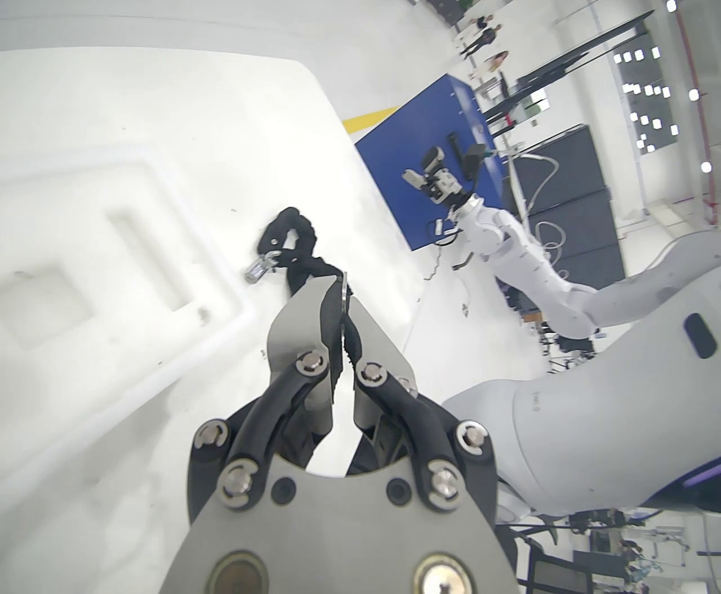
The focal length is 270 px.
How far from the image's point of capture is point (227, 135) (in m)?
0.366

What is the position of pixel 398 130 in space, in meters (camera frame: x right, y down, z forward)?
(0.157, -0.504, 0.776)

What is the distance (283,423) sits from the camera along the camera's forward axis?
74mm

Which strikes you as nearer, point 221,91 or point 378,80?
point 221,91

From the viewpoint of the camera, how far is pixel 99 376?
0.186 meters

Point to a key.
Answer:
(343, 301)

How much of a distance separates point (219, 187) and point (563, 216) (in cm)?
406.1

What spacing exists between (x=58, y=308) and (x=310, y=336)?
0.681 feet

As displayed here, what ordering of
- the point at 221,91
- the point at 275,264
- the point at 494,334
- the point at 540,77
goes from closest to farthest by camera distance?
the point at 275,264 → the point at 221,91 → the point at 540,77 → the point at 494,334

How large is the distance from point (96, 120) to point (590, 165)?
4.112 metres

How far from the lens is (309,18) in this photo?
1813mm

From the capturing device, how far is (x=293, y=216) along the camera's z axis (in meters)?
0.398

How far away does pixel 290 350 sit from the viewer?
102mm

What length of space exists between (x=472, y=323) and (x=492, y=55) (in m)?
5.043

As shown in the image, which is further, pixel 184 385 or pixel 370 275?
pixel 370 275

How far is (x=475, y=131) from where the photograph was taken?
0.731m

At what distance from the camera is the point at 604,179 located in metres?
2.799

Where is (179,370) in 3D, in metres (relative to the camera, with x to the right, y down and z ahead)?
(-0.140, 0.058, 0.223)
